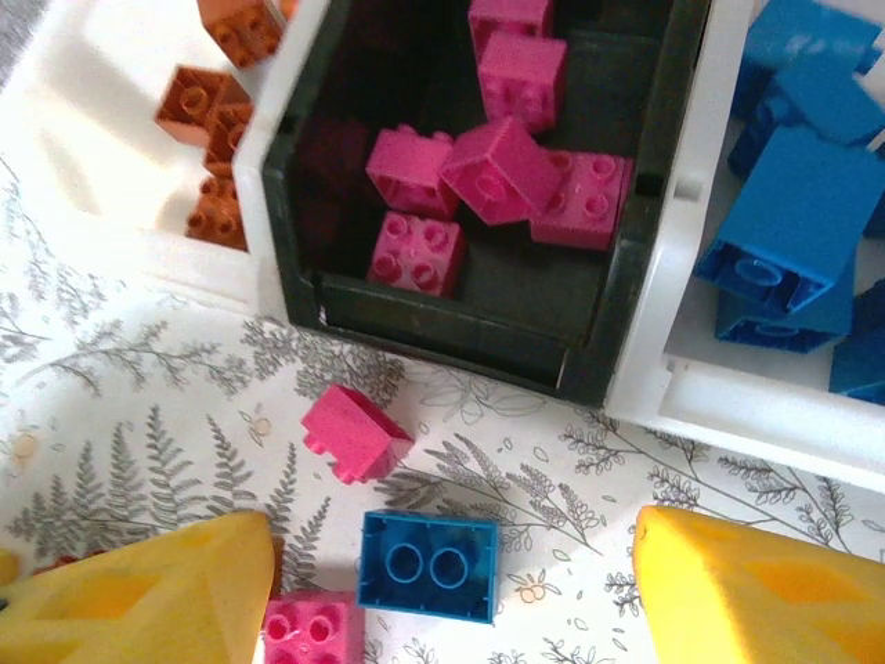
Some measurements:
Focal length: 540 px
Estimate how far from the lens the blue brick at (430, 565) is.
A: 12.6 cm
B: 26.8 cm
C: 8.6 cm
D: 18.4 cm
D

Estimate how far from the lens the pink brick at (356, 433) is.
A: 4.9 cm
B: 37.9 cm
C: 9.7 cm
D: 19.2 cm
D

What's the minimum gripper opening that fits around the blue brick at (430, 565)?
3.2 cm

